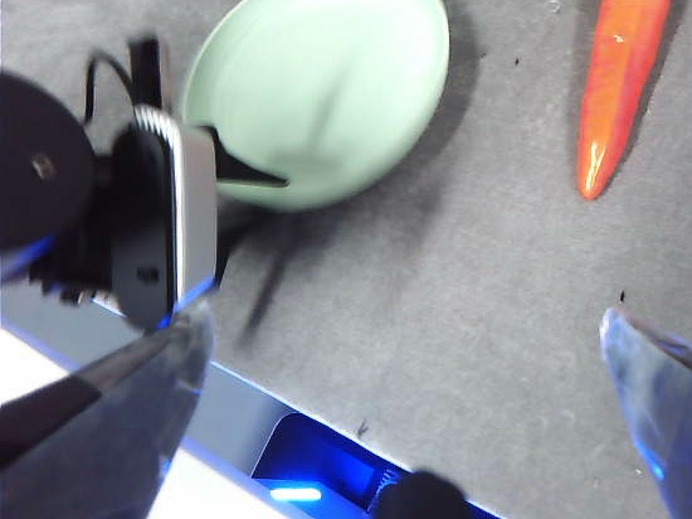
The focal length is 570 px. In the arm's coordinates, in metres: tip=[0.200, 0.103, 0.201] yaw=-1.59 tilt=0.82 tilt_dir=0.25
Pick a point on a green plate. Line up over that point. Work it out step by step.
Green plate: at (326, 67)
Spot straight below the gripper: (505, 405)
Gap right in the picture ≈ -0.116 m
Gap up in the picture ≈ 0.236 m
Picture right, in the arm's axes = (cos(yaw), sin(yaw)) = (cos(-1.59), sin(-1.59)) = (-0.019, -1.000)
Picture up, in the arm's axes = (-sin(yaw), cos(yaw)) = (1.000, -0.019)
Move = gap right × picture right + gap up × picture up = -0.116 × (-0.019, -1.000) + 0.236 × (1.000, -0.019) = (0.238, 0.112) m
New position = tip + move = (0.200, 0.103) + (0.238, 0.112) = (0.438, 0.215) m
Length of the move = √(0.238² + 0.112²) = 0.263 m
Lined up before moving (within 0.02 m)? 0.263 ≥ 0.02, so no
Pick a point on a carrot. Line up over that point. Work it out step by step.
Carrot: at (624, 67)
Spot straight below the gripper: (505, 405)
Gap right in the picture ≈ 0.080 m
Gap up in the picture ≈ 0.173 m
Picture right, in the arm's axes = (cos(yaw), sin(yaw)) = (cos(-1.59), sin(-1.59)) = (-0.019, -1.000)
Picture up, in the arm's axes = (-sin(yaw), cos(yaw)) = (1.000, -0.019)
Move = gap right × picture right + gap up × picture up = 0.080 × (-0.019, -1.000) + 0.173 × (1.000, -0.019) = (0.171, -0.083) m
New position = tip + move = (0.200, 0.103) + (0.171, -0.083) = (0.371, 0.020) m
Length of the move = √(0.171² + (-0.083)²) = 0.190 m
Lined up before moving (within 0.02 m)? 0.190 ≥ 0.02, so no
